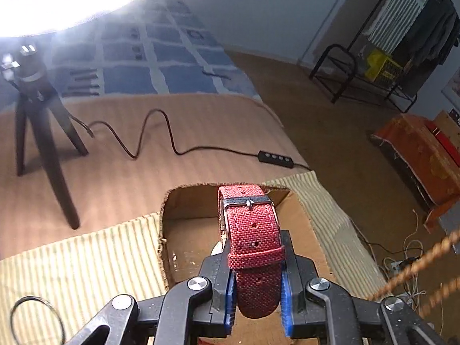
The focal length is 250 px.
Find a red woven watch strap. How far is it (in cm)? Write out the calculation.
Location: (256, 254)
Opposite edges: (228, 254), (281, 243)
Size in the image = √((281 - 228)² + (254 - 243)²) = 54 px
Actual size ≈ 1.9 cm
Distance from the camera = focal length · actual size / size in the image = 250 · 1.9 / 54 = 8.8 cm
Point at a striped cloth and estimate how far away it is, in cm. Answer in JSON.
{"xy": [79, 274], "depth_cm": 19.3}
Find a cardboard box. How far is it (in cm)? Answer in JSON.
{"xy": [190, 234], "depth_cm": 27.6}
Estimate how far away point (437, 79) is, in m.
2.277
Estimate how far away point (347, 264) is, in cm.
35.2
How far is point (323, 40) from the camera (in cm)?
182.2
